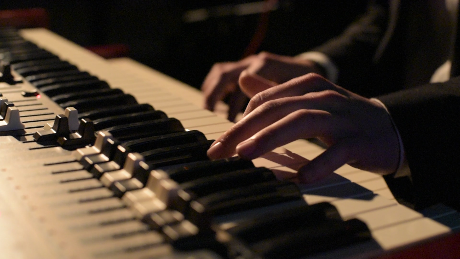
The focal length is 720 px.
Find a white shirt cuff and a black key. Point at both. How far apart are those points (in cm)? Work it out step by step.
White shirt cuff: pixel (402, 154), depth ≈ 61.1 cm
Black key: pixel (242, 200), depth ≈ 48.0 cm
Gap across the image ≈ 14.1 cm
Depth gap = 61.1 − 48.0 = 13.1 cm
Distance = √(gap across the image² + depth gap²) = √(14.1² + 13.1²) = 19.2 cm
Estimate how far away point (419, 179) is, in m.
0.60
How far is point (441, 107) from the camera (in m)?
0.65
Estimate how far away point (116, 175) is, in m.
0.50
